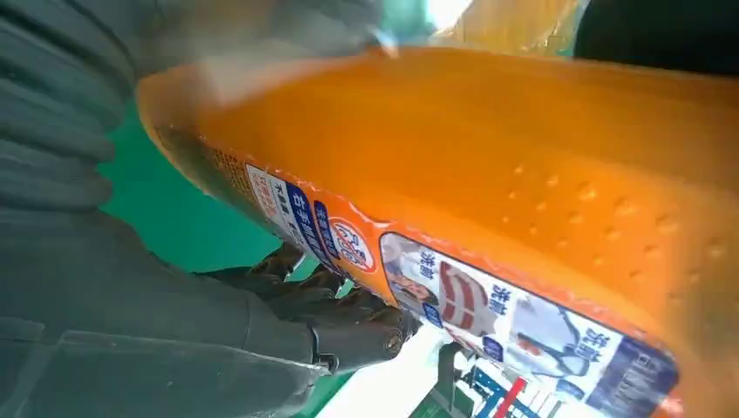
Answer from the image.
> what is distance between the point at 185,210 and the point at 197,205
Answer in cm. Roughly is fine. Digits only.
1
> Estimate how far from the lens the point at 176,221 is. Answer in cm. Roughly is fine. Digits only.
30
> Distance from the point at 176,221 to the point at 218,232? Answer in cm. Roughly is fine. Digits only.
4
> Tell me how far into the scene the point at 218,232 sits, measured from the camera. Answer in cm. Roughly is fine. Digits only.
33
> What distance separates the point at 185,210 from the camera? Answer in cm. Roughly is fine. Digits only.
30
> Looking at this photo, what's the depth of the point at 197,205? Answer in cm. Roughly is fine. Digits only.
30
